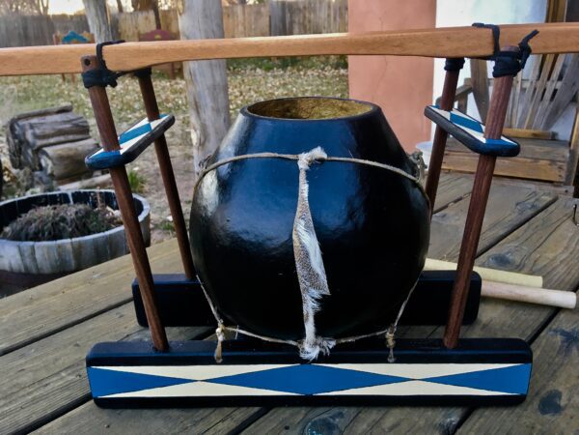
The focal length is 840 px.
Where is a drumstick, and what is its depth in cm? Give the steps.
Position in the image: (511, 285)
Edge pixels: (427, 262), (575, 303)
Span in the image = sqrt((575 - 427)**2 + (303 - 262)**2) = 154 px
Real span ~ 20.3 cm
Depth = focal length * real span / span in the image = 840 * 20.3 / 154 = 110.7 cm
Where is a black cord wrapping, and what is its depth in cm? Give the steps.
Position in the image: (508, 57)
Edge pixels: (481, 22), (520, 70)
Span in the image = sqrt((520 - 481)**2 + (70 - 22)**2) = 62 px
Real span ~ 6.0 cm
Depth = focal length * real span / span in the image = 840 * 6.0 / 62 = 81.3 cm
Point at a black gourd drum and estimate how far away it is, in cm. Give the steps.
Position in the image: (341, 216)
Edge pixels: (260, 333), (360, 101)
Span in the image = sqrt((360 - 260)**2 + (333 - 101)**2) = 253 px
Real span ~ 26.4 cm
Depth = focal length * real span / span in the image = 840 * 26.4 / 253 = 87.7 cm
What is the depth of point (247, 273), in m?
0.875
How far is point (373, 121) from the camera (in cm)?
90.2
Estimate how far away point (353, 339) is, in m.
0.926
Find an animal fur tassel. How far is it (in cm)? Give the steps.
Position in the image: (310, 263)
Edge pixels: (304, 153), (314, 358)
Span in the image = sqrt((314 - 304)**2 + (358 - 153)**2) = 205 px
Real span ~ 20.7 cm
Depth = focal length * real span / span in the image = 840 * 20.7 / 205 = 84.8 cm
